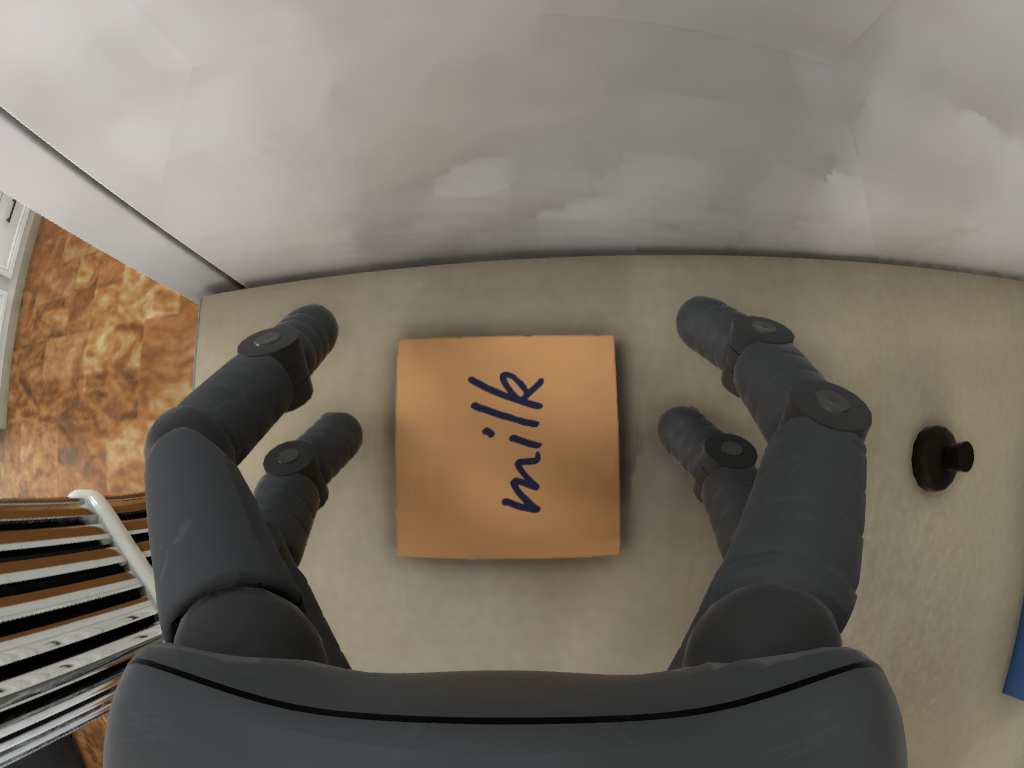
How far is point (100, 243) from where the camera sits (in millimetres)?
123

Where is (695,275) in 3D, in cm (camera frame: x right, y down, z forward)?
(7.3, -4.3, 17.6)

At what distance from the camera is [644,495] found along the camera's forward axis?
163mm

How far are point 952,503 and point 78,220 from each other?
38.8cm

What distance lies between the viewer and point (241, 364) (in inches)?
3.53

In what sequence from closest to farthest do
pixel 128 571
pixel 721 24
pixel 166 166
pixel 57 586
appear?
pixel 721 24 < pixel 166 166 < pixel 57 586 < pixel 128 571

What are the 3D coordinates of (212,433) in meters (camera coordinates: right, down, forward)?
(-0.055, 0.009, 0.074)

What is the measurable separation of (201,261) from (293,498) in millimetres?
114

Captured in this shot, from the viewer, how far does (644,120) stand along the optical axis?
101mm

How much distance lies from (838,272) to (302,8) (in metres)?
0.221

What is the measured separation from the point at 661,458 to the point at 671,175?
9.7 centimetres

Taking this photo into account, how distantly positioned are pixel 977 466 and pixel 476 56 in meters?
0.286

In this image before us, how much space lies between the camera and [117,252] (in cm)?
13.3

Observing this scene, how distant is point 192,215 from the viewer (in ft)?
0.395

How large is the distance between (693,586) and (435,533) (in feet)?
0.318

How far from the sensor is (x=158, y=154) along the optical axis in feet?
0.290

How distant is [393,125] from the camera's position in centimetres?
9.9

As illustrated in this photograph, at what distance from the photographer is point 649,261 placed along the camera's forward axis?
0.177 metres

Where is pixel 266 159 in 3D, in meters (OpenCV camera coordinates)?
(-0.065, -0.059, 0.103)

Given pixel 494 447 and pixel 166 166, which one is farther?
pixel 494 447

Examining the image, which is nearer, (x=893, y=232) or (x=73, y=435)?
(x=893, y=232)

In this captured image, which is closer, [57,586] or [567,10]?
[567,10]

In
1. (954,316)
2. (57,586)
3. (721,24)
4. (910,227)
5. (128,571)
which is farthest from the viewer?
(128,571)
